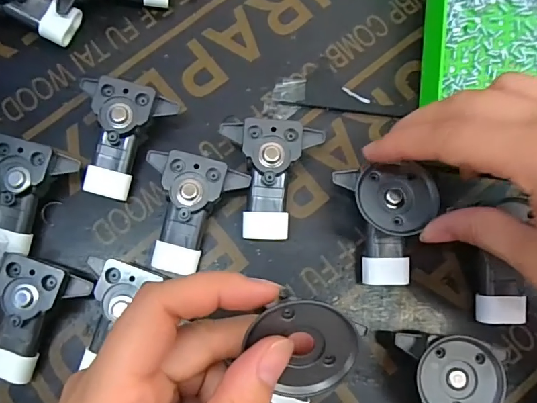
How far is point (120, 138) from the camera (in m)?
0.24
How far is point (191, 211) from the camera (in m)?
0.23
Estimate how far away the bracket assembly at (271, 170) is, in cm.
24.6
